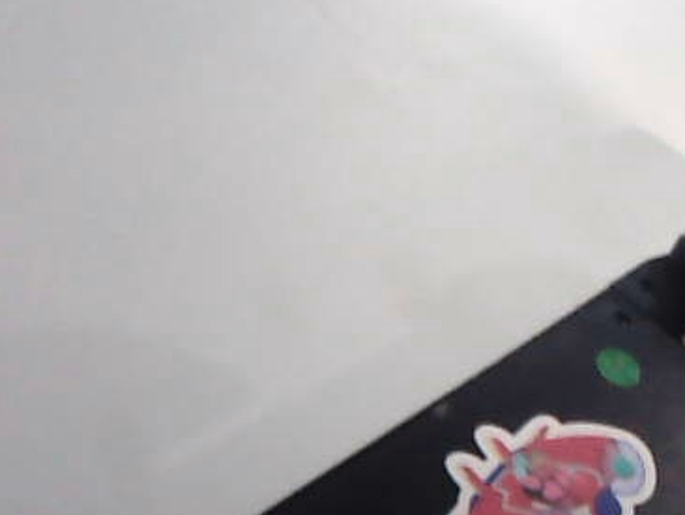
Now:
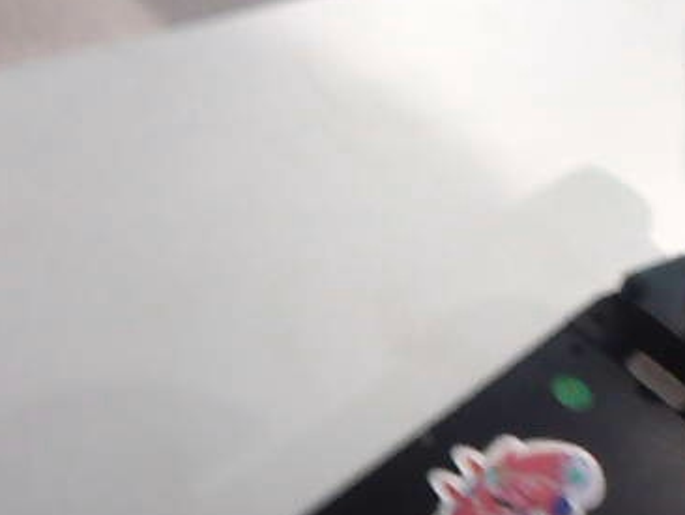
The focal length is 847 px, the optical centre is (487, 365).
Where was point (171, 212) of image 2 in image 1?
[144, 140]
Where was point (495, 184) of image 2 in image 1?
[525, 139]
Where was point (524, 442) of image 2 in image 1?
[563, 424]
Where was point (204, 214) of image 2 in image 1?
[185, 145]
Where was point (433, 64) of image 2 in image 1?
[458, 7]
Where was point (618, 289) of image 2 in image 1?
[671, 251]
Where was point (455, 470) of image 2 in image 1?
[478, 453]
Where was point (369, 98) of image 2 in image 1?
[385, 36]
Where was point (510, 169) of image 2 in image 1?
[542, 124]
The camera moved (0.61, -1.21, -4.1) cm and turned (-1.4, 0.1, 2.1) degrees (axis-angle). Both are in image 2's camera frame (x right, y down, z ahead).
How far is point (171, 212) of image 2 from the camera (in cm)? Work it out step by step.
Same point in image 1: (144, 140)
Lens distortion: small
Without the rotation = (144, 140) rotated by (1.4, -0.1, -2.1) degrees = (132, 130)
Disparity in y = 130 - 212 = -82 px
Pixels from centre = 130 - 365 = -235 px
Depth = (focal length * move down - pixels from centre * move ahead) / disparity = (847 * (-1.21) - (-235) * (-4.1)) / (-82) = (-1024.87 - 963.5) / (-82) = -1988.37 / (-82) = 24.2 cm
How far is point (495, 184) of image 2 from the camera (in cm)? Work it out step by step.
Same point in image 1: (525, 139)
Lens distortion: small
Without the rotation = (525, 139) rotated by (1.4, -0.1, -2.1) degrees = (515, 115)
Disparity in y = 115 - 184 = -69 px
Pixels from centre = 115 - 365 = -250 px
Depth = (focal length * move down - pixels from centre * move ahead) / disparity = (847 * (-1.21) - (-250) * (-4.1)) / (-69) = (-1024.87 - 1025) / (-69) = -2049.87 / (-69) = 29.7 cm
